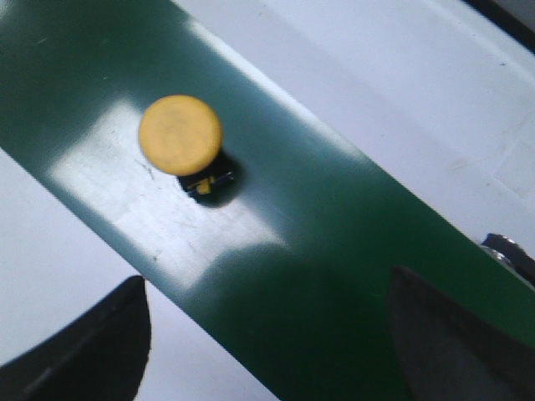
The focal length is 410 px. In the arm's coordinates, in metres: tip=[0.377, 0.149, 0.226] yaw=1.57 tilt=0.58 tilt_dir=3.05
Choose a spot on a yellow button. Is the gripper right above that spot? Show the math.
Yellow button: pixel (180, 135)
Where the gripper would land: (261, 292)
Error right in the image: about -0.037 m
Error up in the image: about 0.072 m
Image right, in the arm's axes = (cos(yaw), sin(yaw)) = (cos(1.57), sin(1.57)) = (0.001, 1.000)
Image up, in the arm's axes = (-sin(yaw), cos(yaw)) = (-1.000, 0.001)
Move = error right * image right + error up * image up = -0.037 * (0.001, 1.000) + 0.072 * (-1.000, 0.001) = (-0.072, -0.037) m
Target = tip + move = (0.377, 0.149) + (-0.072, -0.037) = (0.305, 0.112) m
Distance to move = sqrt((-0.072)^2 + (-0.037)^2) = 0.081 m
Lined up (within 0.02 m)? 0.081 >= 0.02, so no
